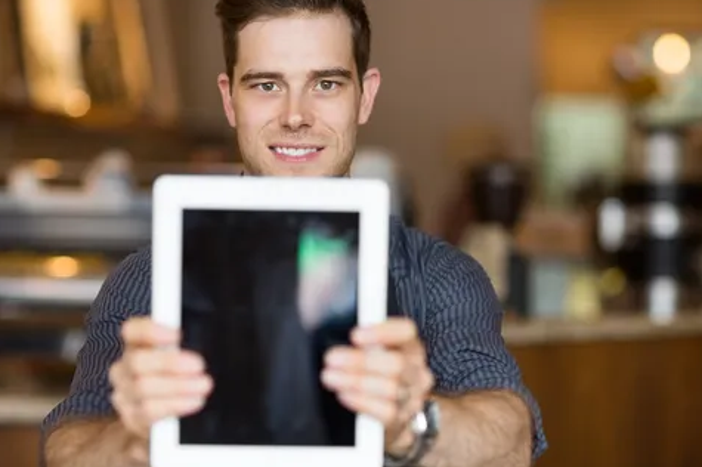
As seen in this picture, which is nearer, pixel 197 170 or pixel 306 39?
pixel 306 39

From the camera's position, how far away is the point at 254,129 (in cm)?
153

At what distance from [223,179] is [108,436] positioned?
0.29 metres

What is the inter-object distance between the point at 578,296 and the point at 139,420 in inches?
148

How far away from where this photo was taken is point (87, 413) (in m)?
1.48

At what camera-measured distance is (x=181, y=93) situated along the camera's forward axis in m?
6.99

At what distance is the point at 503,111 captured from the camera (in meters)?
7.87

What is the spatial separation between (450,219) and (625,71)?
99cm

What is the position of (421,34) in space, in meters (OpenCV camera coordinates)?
(0.36, -1.01, 7.81)

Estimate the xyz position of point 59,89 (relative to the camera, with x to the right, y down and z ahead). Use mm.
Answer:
(-952, -471, 5045)

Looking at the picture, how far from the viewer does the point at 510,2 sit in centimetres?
785

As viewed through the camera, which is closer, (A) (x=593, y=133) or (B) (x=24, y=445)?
(B) (x=24, y=445)

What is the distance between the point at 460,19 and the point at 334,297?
22.0 ft

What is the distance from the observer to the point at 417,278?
5.32ft

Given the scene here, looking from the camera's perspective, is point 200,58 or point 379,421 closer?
point 379,421

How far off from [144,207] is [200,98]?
3.82 m

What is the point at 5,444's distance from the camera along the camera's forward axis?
3266 millimetres

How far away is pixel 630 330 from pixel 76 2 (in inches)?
87.4

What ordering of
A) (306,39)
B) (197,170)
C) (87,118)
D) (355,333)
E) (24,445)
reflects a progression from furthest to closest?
(87,118), (197,170), (24,445), (306,39), (355,333)

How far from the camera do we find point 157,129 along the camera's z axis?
6136mm

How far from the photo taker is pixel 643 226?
497 cm

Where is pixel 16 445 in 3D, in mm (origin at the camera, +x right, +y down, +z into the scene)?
(-709, 450, 3268)

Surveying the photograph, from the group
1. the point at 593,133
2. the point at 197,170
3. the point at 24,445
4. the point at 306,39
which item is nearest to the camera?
the point at 306,39
